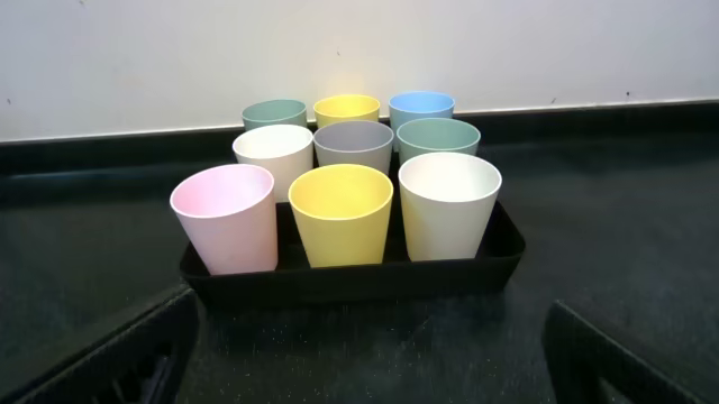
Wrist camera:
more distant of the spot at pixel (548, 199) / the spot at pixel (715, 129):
The spot at pixel (715, 129).
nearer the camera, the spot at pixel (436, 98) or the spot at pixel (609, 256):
The spot at pixel (609, 256).
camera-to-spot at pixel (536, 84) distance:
47.0cm.
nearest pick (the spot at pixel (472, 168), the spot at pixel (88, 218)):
The spot at pixel (472, 168).
